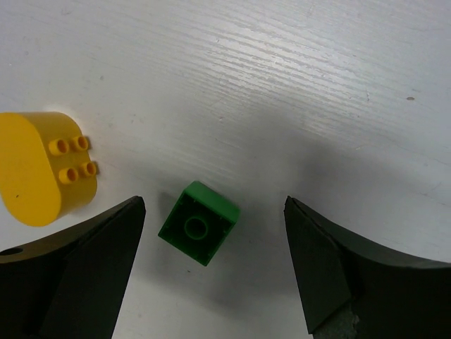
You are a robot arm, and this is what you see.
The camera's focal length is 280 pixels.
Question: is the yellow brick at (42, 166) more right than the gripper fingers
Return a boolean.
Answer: False

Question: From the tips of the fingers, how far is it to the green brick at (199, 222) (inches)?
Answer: 0.5 inches from the fingertips.

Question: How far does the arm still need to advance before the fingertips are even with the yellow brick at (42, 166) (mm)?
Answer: 10 millimetres ahead.

